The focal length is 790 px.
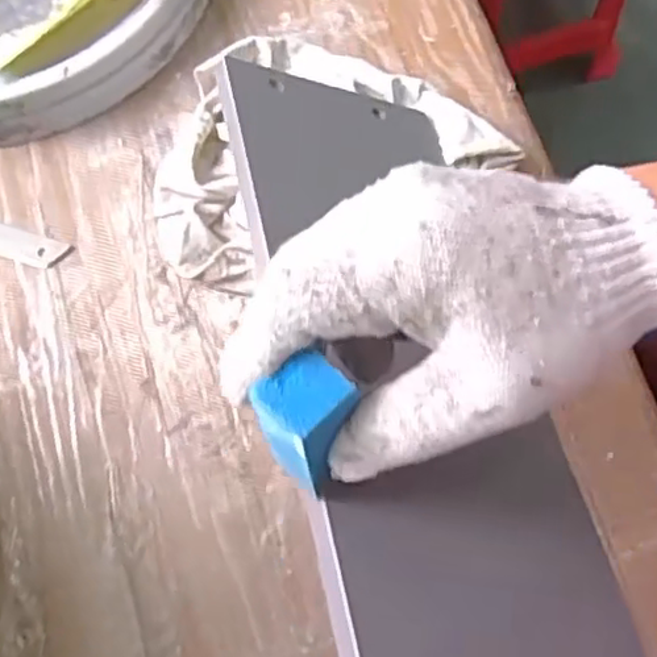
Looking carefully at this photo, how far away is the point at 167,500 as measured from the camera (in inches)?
16.75

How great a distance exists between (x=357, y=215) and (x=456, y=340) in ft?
0.17

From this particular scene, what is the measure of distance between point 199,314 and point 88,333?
0.206 ft

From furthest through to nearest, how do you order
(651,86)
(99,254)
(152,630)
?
(651,86) → (99,254) → (152,630)

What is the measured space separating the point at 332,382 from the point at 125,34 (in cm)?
32.6

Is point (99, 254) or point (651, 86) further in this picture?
point (651, 86)

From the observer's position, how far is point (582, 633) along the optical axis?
29.6 cm

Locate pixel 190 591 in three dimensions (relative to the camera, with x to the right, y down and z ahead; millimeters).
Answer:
(-71, 137, 411)

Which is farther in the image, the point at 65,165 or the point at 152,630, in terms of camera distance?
the point at 65,165

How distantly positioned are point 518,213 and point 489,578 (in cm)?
13.7

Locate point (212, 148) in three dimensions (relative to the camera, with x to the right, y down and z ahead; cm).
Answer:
(-6.7, -10.5, 46.9)

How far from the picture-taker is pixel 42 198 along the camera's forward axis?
476 millimetres

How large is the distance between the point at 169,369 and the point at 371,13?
0.859 feet

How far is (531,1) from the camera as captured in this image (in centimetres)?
149.0

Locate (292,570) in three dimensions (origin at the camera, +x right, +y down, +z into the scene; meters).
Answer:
(-0.018, 0.127, 0.413)

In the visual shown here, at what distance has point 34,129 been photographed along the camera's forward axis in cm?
48.6

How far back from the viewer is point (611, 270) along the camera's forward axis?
0.23m

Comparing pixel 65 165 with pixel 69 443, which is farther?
pixel 65 165

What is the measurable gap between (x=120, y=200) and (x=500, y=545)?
30.4cm

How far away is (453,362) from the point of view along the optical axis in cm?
23.6

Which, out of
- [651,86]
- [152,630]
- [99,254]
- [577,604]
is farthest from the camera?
[651,86]

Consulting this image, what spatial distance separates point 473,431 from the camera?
9.34 inches

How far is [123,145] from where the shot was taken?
19.06 inches
